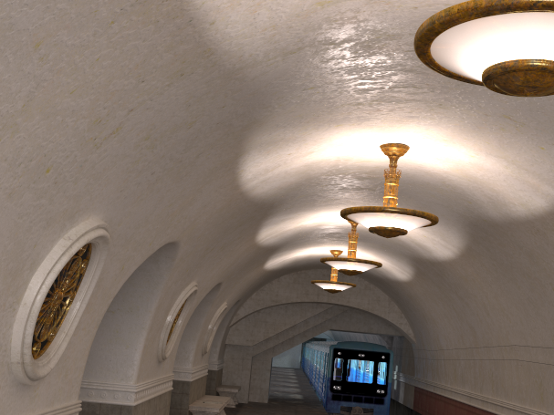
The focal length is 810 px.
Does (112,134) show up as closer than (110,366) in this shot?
Yes

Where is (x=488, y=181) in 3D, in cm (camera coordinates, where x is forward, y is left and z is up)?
(872, -229, 28)

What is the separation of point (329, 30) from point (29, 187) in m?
2.07

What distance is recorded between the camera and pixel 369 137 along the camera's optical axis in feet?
26.4

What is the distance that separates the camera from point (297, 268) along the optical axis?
21.6 metres

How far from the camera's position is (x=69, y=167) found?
4.62 metres

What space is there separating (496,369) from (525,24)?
11.7 metres

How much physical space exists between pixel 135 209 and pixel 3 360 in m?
1.73

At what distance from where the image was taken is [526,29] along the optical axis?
3.18 meters

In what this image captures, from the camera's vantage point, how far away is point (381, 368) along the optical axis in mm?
26551

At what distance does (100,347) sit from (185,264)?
1448 mm

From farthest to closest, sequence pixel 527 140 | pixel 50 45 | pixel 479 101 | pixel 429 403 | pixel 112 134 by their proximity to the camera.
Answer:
pixel 429 403 → pixel 527 140 → pixel 479 101 → pixel 112 134 → pixel 50 45

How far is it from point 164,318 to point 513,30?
8275 millimetres

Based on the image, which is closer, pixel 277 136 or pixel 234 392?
pixel 277 136

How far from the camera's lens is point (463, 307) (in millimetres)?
15089

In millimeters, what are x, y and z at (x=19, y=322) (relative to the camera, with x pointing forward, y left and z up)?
(5064, 1600, -718)

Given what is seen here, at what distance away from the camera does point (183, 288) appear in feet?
36.5

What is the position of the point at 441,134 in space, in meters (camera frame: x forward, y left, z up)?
(7.72, -1.57, 0.69)

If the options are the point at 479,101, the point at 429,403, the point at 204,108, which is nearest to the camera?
the point at 204,108

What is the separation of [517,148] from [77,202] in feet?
13.7

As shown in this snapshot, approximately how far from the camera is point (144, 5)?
12.3ft

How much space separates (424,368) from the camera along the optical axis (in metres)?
21.3

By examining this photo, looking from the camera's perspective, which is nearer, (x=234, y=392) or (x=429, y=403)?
(x=429, y=403)
